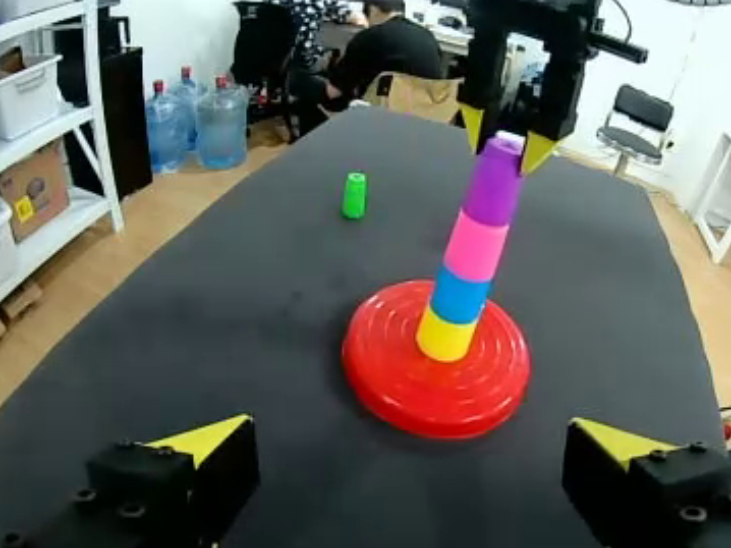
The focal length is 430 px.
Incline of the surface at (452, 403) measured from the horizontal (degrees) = 8
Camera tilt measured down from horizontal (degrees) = 39
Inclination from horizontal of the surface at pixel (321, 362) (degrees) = 0
